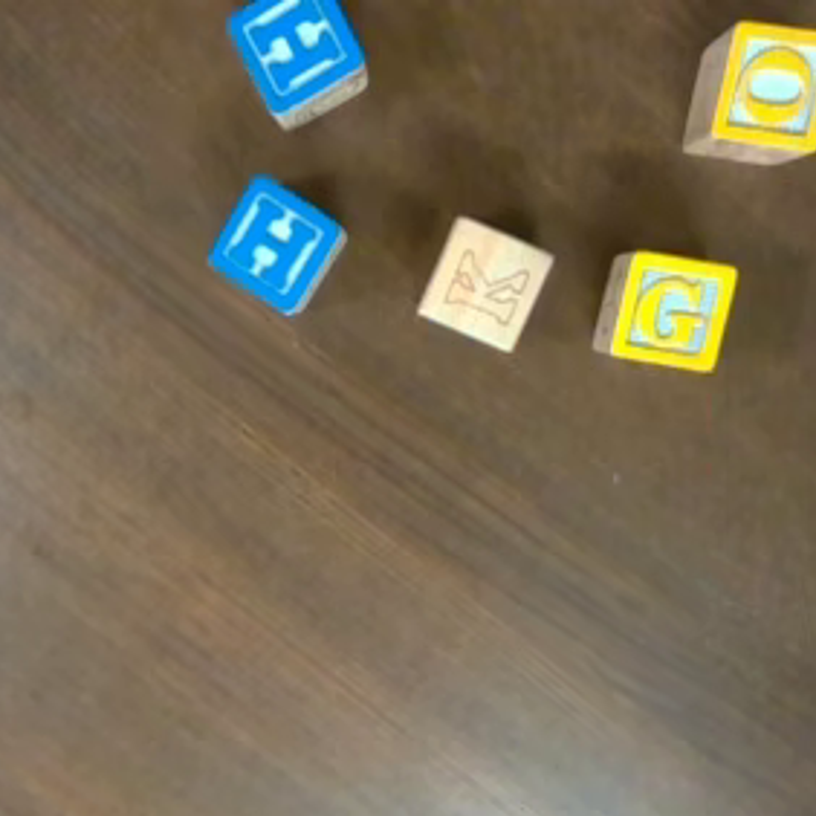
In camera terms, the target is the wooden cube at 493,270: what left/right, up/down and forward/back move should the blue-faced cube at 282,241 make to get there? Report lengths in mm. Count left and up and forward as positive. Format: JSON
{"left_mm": -62, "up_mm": -9, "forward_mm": -3}
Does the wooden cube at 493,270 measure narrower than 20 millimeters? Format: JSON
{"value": false}
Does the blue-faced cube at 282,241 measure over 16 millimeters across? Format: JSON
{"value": true}
